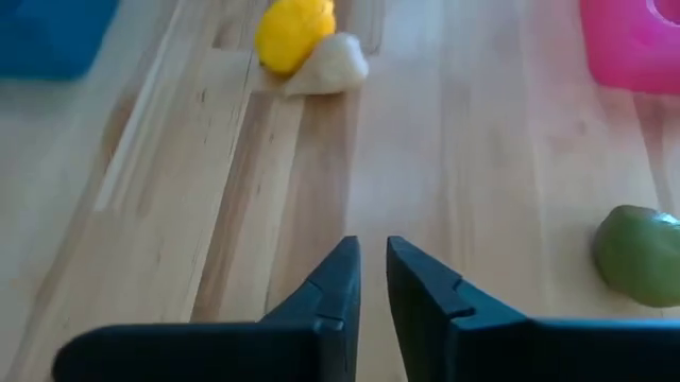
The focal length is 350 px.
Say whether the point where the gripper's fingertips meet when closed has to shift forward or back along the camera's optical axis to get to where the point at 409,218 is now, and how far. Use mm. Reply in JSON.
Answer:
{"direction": "forward", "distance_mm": 130}

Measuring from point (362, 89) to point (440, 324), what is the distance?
242mm

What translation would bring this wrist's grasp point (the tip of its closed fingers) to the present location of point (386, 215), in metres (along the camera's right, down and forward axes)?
(0.016, -0.002, 0.130)

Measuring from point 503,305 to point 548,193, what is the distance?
22.0cm

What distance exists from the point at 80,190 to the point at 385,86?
239 millimetres

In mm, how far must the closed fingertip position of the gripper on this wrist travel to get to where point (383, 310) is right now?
121

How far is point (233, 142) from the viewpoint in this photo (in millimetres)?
258

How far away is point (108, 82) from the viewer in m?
0.277

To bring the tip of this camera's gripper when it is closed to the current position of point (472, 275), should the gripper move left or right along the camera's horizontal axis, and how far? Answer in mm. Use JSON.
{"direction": "right", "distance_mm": 71}

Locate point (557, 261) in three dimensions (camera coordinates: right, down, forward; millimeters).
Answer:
(140, 46, 229)

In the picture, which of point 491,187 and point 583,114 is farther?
point 583,114

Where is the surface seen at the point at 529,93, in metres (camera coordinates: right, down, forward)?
(0.149, -0.081, 0.280)

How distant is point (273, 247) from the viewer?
22.9 centimetres

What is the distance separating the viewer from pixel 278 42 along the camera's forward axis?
25.2cm

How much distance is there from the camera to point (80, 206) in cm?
23.7

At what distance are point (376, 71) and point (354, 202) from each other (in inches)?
4.61

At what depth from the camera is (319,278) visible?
7.4 centimetres

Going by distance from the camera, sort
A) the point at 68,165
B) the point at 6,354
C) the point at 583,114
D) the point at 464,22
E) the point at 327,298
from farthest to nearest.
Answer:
the point at 464,22, the point at 583,114, the point at 68,165, the point at 6,354, the point at 327,298

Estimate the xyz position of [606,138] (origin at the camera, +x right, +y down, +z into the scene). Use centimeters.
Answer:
(20.1, -4.2, 26.6)

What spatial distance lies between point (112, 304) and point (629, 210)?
327mm

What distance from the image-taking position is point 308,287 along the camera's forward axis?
0.229 ft

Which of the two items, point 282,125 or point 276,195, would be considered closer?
point 276,195

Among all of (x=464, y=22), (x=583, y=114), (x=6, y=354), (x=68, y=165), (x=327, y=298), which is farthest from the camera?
(x=464, y=22)

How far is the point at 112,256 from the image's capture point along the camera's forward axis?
0.225 metres

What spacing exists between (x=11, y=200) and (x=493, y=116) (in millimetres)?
357

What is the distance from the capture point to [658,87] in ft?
0.898

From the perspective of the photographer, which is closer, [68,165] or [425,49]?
[68,165]
